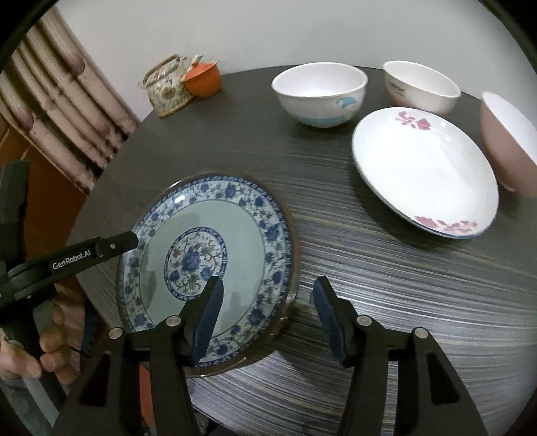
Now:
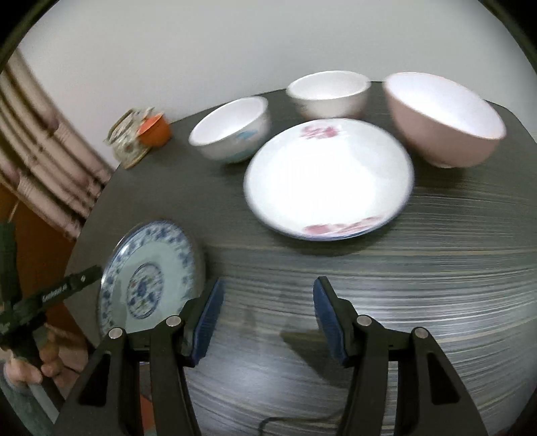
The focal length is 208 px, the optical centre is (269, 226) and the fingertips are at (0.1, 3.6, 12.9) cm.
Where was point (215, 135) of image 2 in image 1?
[307, 91]
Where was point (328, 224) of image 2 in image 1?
[432, 218]
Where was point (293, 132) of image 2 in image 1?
[388, 114]
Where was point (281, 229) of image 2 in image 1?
[398, 212]
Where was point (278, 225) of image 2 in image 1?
[394, 207]
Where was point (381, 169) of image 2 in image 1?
[469, 177]
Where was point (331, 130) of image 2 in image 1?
[425, 123]
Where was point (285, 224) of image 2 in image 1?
[398, 208]
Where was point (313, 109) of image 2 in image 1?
[409, 97]
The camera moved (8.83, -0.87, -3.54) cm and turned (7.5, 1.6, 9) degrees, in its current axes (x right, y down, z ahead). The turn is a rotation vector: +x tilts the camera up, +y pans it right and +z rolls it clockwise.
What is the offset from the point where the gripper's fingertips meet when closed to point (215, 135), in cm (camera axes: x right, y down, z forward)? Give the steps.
Same point in image 1: (307, 91)
Lens distortion: too large to triangulate
Depth by eye ≈ 30.1 cm
Right of the camera ≈ -8.5 cm
Down from the camera ≈ -14.5 cm
Offset = (right, down, depth) - fingertips = (-8.5, -14.5, 30.1) - (0.1, 3.6, 12.9) = (-8.6, -18.1, 17.2) cm
Is that point where the fingertips would close? no
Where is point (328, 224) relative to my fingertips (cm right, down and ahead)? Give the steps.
Same point in image 1: (432, 218)
Lens distortion: too large to triangulate
Depth by eye ≈ 18.6 cm
Right of the camera ≈ 5.5 cm
Down from the camera ≈ -0.2 cm
Offset = (right, down, depth) - fingertips = (5.5, -0.2, 18.6) - (0.1, 3.6, 12.9) = (5.4, -3.8, 5.7) cm
Is that point where the fingertips would close? no
